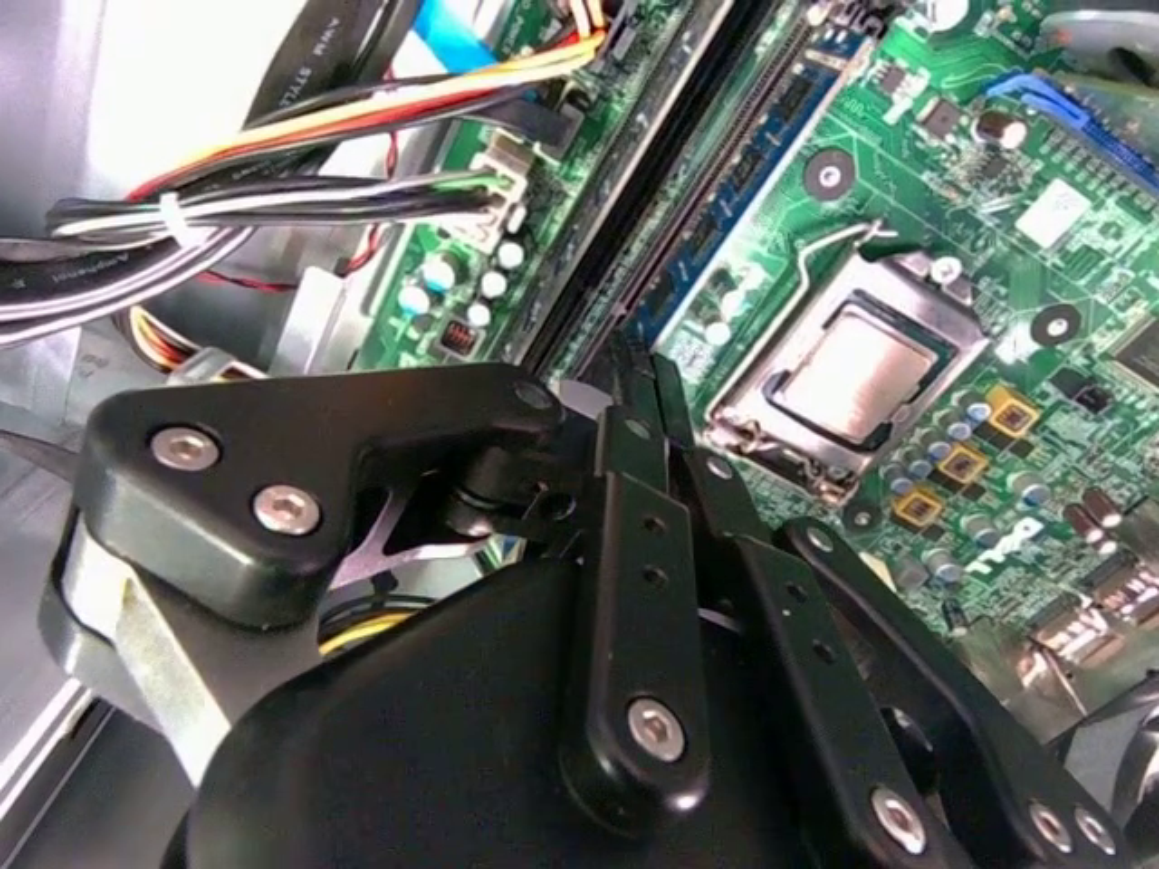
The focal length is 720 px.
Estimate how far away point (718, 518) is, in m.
0.116
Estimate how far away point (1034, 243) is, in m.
0.173
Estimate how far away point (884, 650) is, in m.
0.106
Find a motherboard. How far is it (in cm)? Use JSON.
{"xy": [888, 261], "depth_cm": 17.4}
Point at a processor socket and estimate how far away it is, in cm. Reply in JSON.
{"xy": [842, 375], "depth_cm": 18.9}
